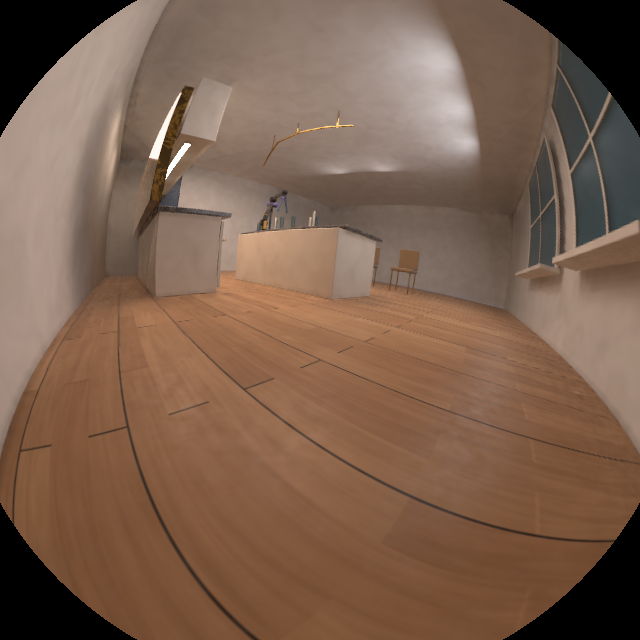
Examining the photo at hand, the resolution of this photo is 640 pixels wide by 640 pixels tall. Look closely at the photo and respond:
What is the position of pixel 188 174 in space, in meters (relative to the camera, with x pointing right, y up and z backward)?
(-3.670, 4.061, -4.500)

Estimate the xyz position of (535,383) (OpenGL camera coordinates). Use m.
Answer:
(1.174, -0.346, -0.767)

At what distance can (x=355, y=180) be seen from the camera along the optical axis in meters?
5.667

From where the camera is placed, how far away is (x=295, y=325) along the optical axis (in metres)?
1.434

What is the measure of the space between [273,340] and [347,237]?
187.9cm

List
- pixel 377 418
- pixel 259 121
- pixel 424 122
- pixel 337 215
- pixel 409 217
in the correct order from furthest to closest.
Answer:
1. pixel 337 215
2. pixel 409 217
3. pixel 259 121
4. pixel 424 122
5. pixel 377 418

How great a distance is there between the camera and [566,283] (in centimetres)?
128.0

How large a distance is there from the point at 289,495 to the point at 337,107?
4.258 meters

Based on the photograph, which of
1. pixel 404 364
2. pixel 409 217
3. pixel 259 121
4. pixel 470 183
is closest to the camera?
pixel 404 364

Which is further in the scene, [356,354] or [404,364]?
[356,354]

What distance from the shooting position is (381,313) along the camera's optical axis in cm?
211.8

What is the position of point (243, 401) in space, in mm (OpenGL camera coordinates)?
(-228, -243, -606)

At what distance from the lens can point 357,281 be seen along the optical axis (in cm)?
294.5

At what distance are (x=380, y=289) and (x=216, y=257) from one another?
355.3cm

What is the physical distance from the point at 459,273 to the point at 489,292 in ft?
4.052

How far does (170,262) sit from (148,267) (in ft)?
2.209

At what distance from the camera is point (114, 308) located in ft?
4.321

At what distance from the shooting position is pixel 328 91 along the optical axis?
6.514 feet

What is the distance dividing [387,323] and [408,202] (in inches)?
280.12

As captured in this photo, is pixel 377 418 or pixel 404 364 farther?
pixel 404 364

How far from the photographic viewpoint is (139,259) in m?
3.272

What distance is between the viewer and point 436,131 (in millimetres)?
2449

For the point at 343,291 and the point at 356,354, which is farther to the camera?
the point at 343,291
